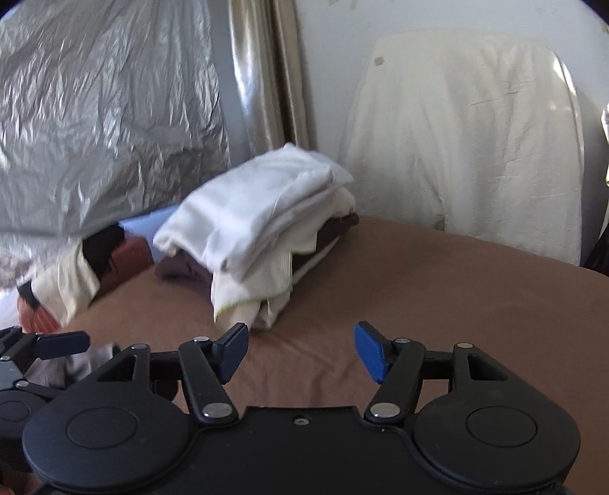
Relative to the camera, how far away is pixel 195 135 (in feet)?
3.135

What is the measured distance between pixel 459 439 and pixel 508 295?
1.693ft

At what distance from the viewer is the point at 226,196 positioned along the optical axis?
1.571ft

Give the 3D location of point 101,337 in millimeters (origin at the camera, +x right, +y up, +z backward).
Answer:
(-388, -140, -443)

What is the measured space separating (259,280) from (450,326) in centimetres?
30.1

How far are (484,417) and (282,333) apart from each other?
394 mm

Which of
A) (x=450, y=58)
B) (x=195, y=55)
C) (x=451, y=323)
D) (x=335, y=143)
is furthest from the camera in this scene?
(x=335, y=143)

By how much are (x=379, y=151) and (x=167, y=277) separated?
2.278ft

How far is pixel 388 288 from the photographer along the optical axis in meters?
0.489

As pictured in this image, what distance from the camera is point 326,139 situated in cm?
124.8

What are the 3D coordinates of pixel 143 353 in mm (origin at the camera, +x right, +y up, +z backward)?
(-52, -29, -81)

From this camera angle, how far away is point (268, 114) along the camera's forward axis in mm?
1034

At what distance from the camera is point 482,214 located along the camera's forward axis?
2.192 feet

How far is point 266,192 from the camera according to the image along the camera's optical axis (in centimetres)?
45.1

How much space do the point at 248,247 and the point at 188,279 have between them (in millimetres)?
257

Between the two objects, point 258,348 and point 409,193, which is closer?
point 258,348

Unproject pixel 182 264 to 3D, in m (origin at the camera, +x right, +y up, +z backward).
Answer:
(-0.229, 0.003, -0.522)

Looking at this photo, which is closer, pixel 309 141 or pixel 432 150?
pixel 432 150

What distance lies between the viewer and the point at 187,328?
455 millimetres

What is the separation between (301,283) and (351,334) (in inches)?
6.21

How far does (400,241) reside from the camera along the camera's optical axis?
62.0 cm

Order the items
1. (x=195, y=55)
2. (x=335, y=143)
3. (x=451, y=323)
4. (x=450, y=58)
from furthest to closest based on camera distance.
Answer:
(x=335, y=143), (x=195, y=55), (x=450, y=58), (x=451, y=323)

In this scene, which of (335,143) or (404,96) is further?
(335,143)
